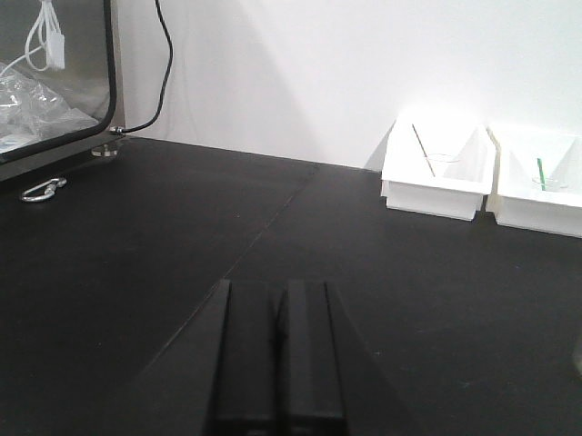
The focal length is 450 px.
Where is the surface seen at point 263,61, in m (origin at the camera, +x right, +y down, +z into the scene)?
(-0.036, -0.275, 0.908)

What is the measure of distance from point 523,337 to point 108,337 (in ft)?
1.227

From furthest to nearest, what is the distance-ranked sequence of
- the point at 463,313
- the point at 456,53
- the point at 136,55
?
the point at 136,55 → the point at 456,53 → the point at 463,313

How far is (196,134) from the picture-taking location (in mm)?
998

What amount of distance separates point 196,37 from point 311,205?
1.524 ft

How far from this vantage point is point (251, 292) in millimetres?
108

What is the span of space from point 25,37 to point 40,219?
0.301m

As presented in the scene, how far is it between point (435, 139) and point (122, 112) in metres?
0.607

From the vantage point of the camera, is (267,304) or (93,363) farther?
(93,363)

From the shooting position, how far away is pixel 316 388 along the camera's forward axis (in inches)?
2.95

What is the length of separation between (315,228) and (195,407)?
1.843 feet

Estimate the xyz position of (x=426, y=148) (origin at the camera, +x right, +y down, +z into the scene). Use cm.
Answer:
(27.7, -9.4, 86.2)

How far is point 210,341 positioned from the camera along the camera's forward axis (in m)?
0.087

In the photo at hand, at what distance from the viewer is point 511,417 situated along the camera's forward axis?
1.082 feet

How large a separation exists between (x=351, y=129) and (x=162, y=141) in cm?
42.5

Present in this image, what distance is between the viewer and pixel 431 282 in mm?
508

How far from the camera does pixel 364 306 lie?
1.484 feet

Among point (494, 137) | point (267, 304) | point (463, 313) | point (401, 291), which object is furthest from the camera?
point (494, 137)

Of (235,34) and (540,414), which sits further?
(235,34)

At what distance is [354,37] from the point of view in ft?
2.782

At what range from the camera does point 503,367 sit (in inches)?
15.00

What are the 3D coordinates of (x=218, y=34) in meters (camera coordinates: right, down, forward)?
(-0.126, -0.332, 0.916)

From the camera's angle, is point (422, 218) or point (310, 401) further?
point (422, 218)
